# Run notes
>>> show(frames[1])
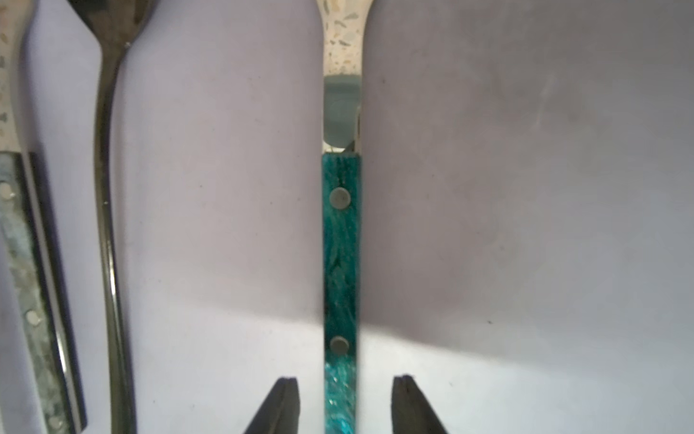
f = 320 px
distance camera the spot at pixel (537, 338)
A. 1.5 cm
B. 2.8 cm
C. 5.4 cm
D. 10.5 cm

D. 10.5 cm

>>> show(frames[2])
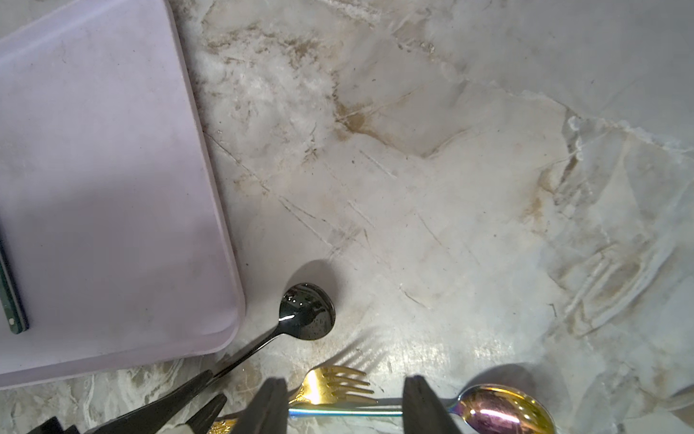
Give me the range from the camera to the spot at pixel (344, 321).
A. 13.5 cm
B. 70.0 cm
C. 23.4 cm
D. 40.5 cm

C. 23.4 cm

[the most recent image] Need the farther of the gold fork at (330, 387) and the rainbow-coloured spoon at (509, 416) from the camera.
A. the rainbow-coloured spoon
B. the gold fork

B. the gold fork

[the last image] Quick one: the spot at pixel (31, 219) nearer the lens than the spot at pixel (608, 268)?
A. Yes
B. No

B. No

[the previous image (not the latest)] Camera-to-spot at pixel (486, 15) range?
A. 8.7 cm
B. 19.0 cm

A. 8.7 cm

